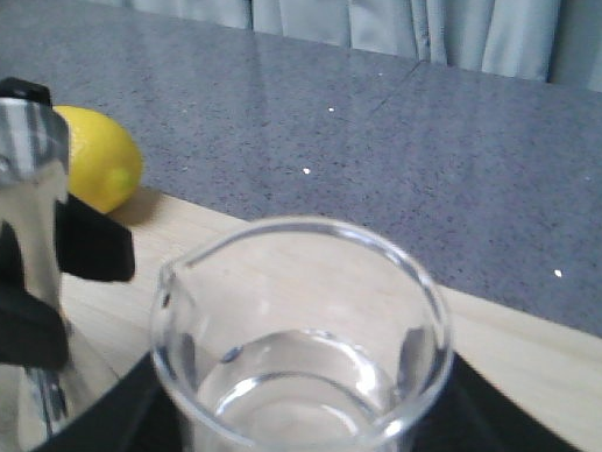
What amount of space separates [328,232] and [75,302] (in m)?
0.23

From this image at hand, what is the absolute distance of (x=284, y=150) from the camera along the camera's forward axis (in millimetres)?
450

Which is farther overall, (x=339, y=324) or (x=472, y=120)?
(x=472, y=120)

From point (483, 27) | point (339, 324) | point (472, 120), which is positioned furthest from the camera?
point (483, 27)

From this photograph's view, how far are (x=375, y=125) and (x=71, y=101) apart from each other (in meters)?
0.28

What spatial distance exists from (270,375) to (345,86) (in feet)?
1.41

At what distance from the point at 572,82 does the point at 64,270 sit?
1.630 feet

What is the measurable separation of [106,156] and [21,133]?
0.614 feet

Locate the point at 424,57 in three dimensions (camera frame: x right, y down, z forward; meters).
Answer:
(0.125, -0.170, 0.575)

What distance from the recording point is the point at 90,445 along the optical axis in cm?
7.6

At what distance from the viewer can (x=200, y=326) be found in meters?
0.12

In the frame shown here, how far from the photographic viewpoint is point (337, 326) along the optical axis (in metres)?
0.13

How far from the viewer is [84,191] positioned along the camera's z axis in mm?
321

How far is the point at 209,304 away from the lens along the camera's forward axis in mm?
125

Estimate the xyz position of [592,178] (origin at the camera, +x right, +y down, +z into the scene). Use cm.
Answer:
(20.8, -3.4, 40.9)

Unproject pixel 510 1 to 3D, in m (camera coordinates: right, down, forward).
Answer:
(0.188, -0.201, 0.513)

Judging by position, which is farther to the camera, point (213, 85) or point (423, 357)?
point (213, 85)

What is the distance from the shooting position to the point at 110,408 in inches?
3.35

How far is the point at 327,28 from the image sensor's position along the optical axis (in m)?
0.61

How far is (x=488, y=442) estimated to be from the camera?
3.00 inches

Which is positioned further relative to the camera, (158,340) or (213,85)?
(213,85)

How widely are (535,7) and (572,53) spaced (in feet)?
0.19

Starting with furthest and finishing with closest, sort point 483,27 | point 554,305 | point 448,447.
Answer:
point 483,27 > point 554,305 > point 448,447
